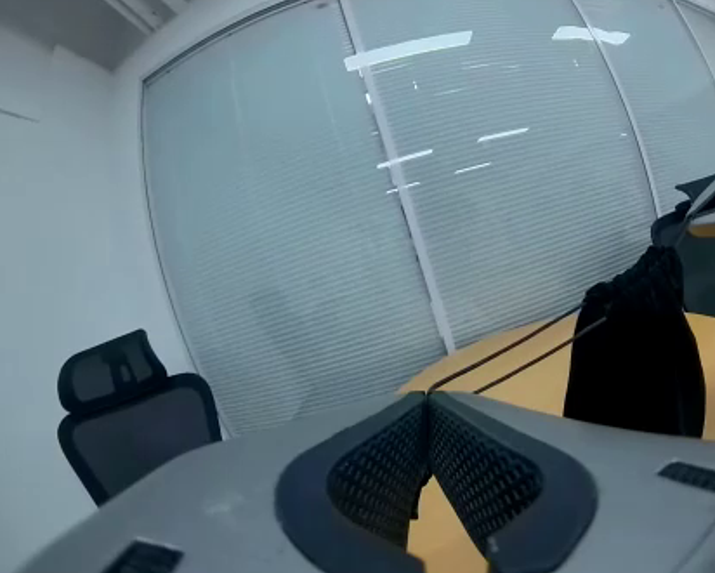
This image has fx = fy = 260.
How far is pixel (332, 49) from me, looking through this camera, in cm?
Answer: 81.4 cm
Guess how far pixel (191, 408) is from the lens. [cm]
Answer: 66.4 cm
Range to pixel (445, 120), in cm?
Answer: 78.4 cm
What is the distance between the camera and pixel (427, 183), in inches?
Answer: 32.8 in
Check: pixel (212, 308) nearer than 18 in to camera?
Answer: No
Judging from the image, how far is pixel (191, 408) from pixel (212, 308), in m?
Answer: 0.482 m
